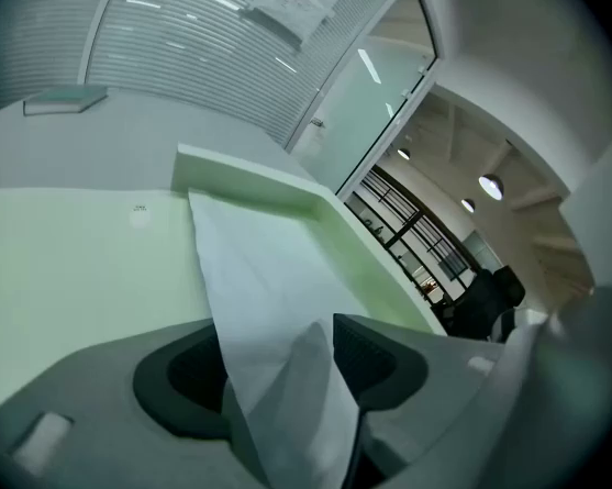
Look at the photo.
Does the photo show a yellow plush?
No
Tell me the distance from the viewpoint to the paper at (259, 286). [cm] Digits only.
14.3
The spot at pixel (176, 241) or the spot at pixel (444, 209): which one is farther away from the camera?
spot at pixel (444, 209)
